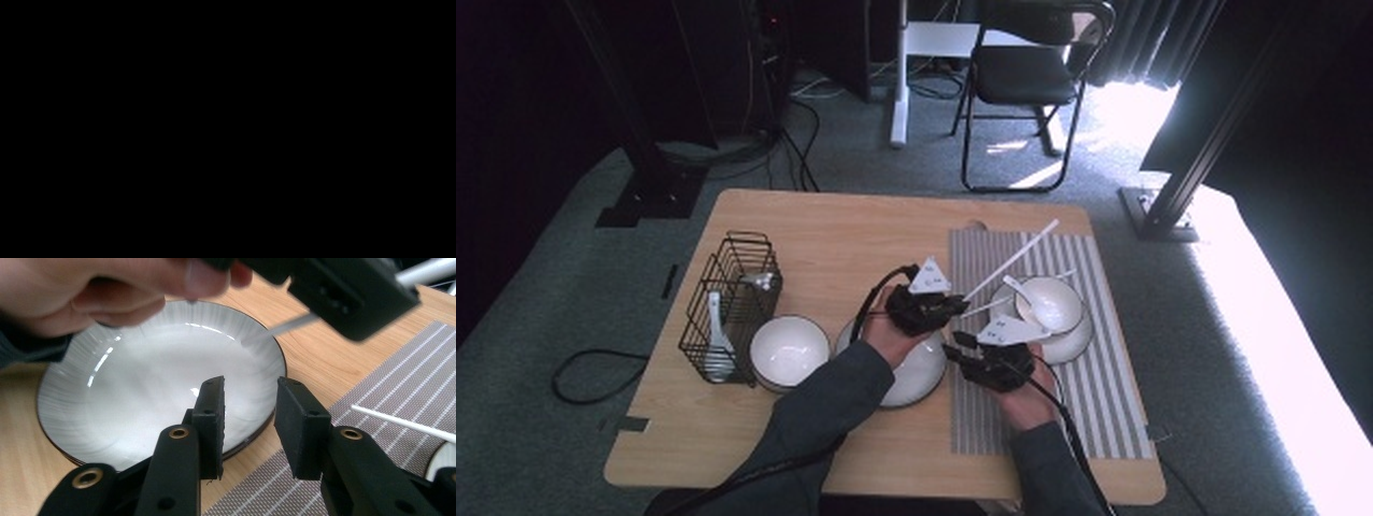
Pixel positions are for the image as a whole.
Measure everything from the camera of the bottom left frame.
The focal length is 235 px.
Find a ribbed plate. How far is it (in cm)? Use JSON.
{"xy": [134, 399], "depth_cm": 19.1}
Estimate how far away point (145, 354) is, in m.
0.222
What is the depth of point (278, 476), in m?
0.159
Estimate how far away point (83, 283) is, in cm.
9.8
